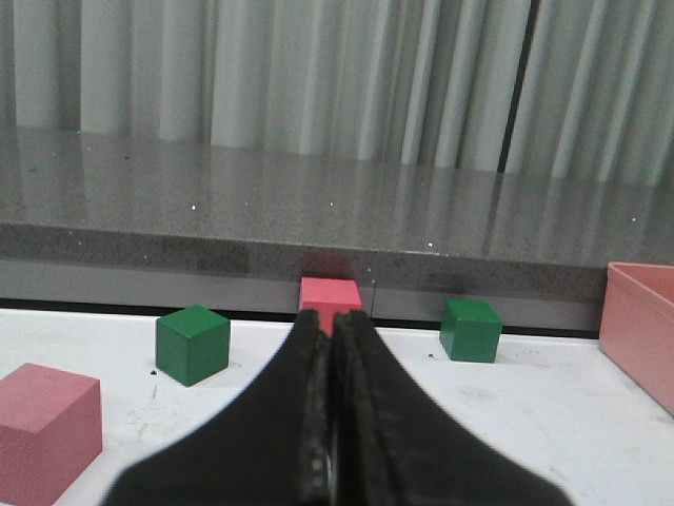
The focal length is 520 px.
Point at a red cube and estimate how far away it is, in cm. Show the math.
Position in the image: (330, 293)
Edge pixels: (298, 303), (360, 309)
Size in the image = sqrt((360 - 298)^2 + (309 - 303)^2) = 62 px
Real size: about 6.2 cm
Distance = focal length * real size / size in the image = 520 * 6.2 / 62 = 52.0 cm
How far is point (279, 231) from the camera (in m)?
0.600
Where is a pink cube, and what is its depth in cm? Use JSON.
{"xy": [42, 427], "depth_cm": 30.8}
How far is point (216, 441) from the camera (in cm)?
6.6
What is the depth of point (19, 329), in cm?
52.0
